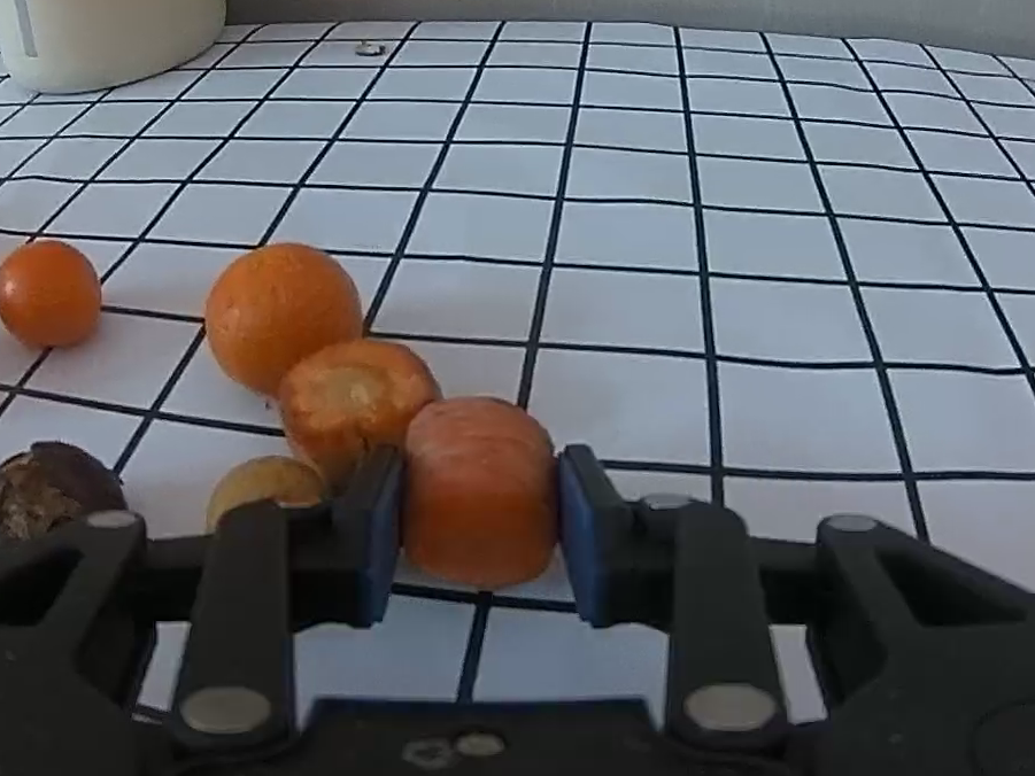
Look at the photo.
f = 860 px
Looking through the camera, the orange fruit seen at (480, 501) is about 0.130 metres away.
